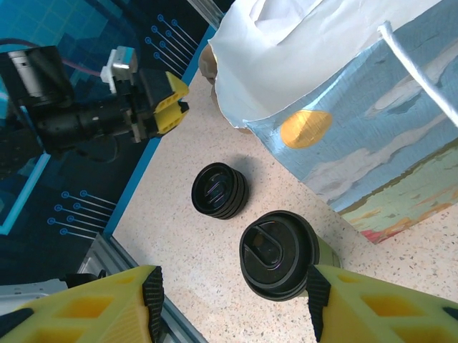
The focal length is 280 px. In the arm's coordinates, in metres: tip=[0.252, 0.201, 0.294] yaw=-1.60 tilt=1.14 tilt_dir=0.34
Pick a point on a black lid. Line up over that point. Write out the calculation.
Black lid: pixel (279, 244)
Where the gripper would land: (406, 321)
Gap right in the picture ≈ -0.069 m
Gap up in the picture ≈ 0.064 m
Picture right, in the arm's axes = (cos(yaw), sin(yaw)) = (cos(-1.60), sin(-1.60)) = (-0.029, -1.000)
Picture up, in the arm's axes = (-sin(yaw), cos(yaw)) = (1.000, -0.029)
Move = gap right × picture right + gap up × picture up = -0.069 × (-0.029, -1.000) + 0.064 × (1.000, -0.029) = (0.066, 0.067) m
Goal = tip + move = (0.252, 0.201) + (0.066, 0.067) = (0.318, 0.268) m
Distance to move = √(0.066² + 0.067²) = 0.094 m
Lined up before moving (within 0.02 m)? 0.094 ≥ 0.02, so no
